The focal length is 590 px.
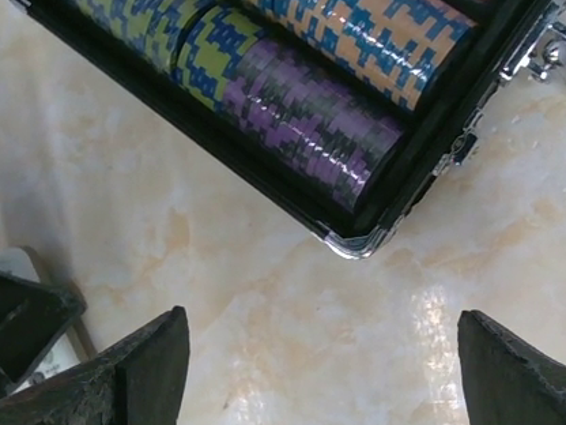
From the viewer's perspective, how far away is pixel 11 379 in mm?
263

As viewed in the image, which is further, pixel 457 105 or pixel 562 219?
pixel 562 219

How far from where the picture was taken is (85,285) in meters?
0.324

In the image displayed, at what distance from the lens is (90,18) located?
265mm

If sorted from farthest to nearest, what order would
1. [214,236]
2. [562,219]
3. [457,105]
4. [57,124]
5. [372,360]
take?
[57,124] > [214,236] > [372,360] > [562,219] > [457,105]

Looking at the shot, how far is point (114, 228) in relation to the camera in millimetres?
314

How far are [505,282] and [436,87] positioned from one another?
0.090m

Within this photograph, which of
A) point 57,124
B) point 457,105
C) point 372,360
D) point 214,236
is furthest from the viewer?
point 57,124

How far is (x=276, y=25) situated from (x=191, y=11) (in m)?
0.033

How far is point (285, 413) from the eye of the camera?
28.5 centimetres

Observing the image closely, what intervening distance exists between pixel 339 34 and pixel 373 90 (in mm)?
24

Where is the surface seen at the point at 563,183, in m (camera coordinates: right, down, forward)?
(0.113, -0.012, 0.227)

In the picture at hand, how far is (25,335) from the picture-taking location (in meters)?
0.283

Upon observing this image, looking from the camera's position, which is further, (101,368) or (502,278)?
(502,278)

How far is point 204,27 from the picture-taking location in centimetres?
23.3

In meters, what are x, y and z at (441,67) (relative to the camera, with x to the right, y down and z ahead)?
(0.054, -0.049, 0.199)

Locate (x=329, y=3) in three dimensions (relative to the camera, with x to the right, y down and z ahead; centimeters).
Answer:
(1.7, -7.4, 21.0)

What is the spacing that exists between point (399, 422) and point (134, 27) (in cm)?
20.5

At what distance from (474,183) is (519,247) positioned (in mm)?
32

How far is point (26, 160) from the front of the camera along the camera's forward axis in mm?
332

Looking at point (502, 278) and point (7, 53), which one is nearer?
point (502, 278)

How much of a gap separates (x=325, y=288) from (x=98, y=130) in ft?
0.470

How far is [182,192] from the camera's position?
0.296 metres
